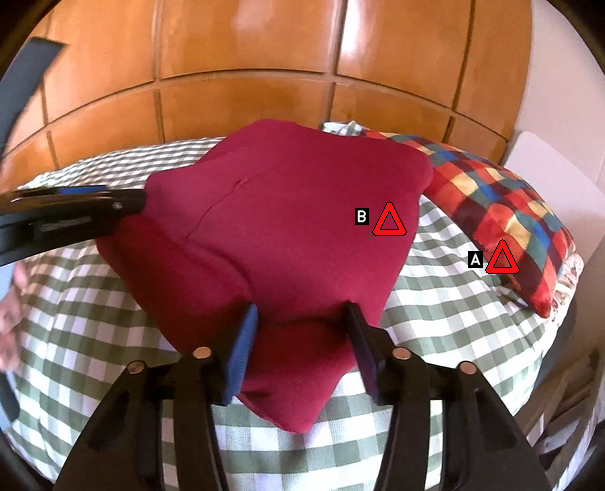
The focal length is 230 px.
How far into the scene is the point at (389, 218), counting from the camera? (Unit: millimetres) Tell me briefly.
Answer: About 152 mm.
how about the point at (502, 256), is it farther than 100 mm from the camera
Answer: Yes.
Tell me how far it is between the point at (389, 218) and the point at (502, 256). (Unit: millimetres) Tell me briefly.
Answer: They're about 179 mm apart.
